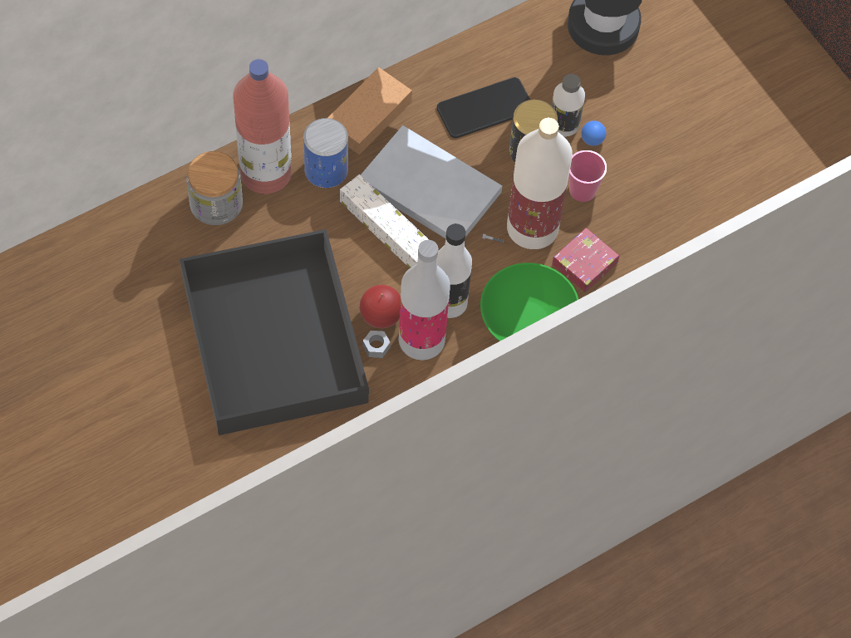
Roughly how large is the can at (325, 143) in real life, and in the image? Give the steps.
True span ≈ 12.2 cm
Edges: (325, 118), (325, 187)
Span in pixels = 187 - 118 = 69 px
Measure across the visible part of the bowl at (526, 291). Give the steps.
True span ≈ 14.6 cm
Edges: (482, 315), (560, 273)
Span in pixels = √((560 - 482)² + (315 - 273)²) = 89 px
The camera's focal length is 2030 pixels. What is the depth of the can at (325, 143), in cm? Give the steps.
Distance = focal length × true span / span in pixels = 2030 × 12.2 / 69 = 358.9 cm
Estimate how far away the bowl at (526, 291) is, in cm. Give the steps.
Distance = focal length × true span / span in pixels = 2030 × 14.6 / 89 = 333.0 cm
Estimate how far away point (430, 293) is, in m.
3.115
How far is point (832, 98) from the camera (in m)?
3.558
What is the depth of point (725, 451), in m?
3.912
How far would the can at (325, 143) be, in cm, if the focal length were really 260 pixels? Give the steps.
Distance = focal length × true span / span in pixels = 260 × 12.2 / 69 = 46.0 cm
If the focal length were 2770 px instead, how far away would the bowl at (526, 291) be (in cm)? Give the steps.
Distance = focal length × true span / span in pixels = 2770 × 14.6 / 89 = 454.4 cm
